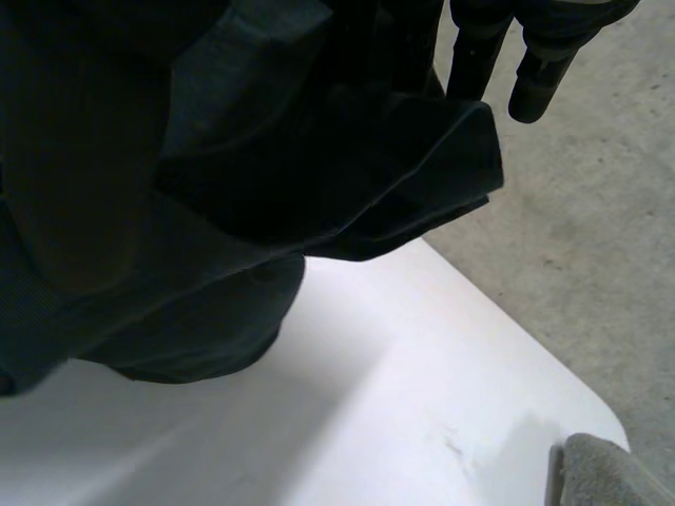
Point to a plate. The camera can't see the plate from here.
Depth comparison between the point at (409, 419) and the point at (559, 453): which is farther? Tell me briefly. The point at (559, 453), I'd say.
